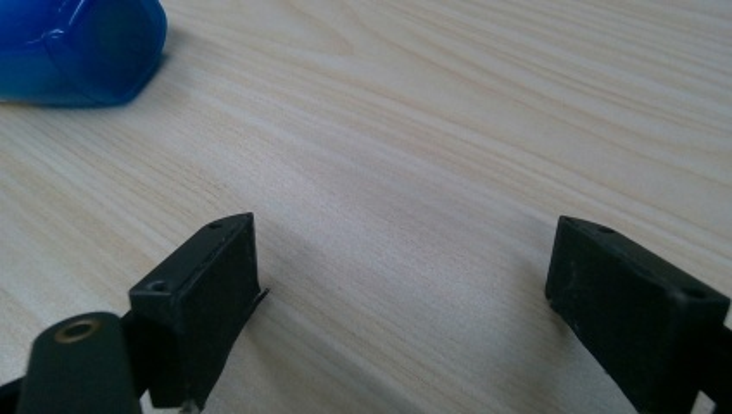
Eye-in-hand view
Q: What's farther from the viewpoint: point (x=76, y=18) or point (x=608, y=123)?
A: Point (x=608, y=123)
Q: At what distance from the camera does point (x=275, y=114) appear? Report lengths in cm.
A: Roughly 13.4 cm
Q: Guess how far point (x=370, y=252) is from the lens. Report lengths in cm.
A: Roughly 10.9 cm
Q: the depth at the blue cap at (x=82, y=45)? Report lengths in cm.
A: Roughly 11.3 cm
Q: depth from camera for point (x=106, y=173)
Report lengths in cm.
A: Roughly 12.2 cm
